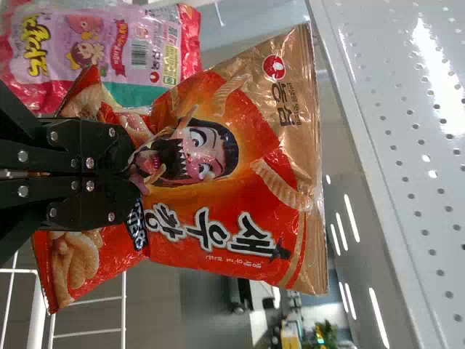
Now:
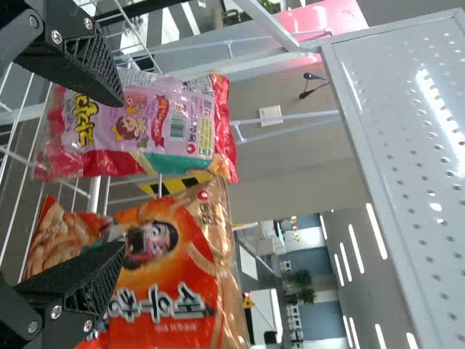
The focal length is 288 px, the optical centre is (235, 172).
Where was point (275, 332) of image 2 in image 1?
[272, 298]
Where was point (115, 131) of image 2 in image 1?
[71, 59]
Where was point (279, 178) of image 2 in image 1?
hidden
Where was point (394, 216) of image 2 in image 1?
[370, 139]
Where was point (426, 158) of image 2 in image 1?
[407, 80]
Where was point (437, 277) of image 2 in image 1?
[412, 198]
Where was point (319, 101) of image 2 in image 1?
hidden
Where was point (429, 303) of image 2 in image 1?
[402, 224]
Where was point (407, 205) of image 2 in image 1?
[385, 128]
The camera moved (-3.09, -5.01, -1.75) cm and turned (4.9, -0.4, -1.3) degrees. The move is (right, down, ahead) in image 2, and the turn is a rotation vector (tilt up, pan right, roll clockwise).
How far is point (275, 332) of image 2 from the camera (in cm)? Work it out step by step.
In image 1: (272, 298)
Lens distortion: small
Corrected for the turn = (272, 298) rotated by (-4.9, 0.4, 1.3) degrees = (272, 330)
Shift in x = 272 − 275 = -3 px, too small to triangulate
Depth ≈ 416.8 cm
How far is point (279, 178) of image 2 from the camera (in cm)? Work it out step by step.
In image 1: hidden, so can't triangulate
Depth ≈ 149.6 cm
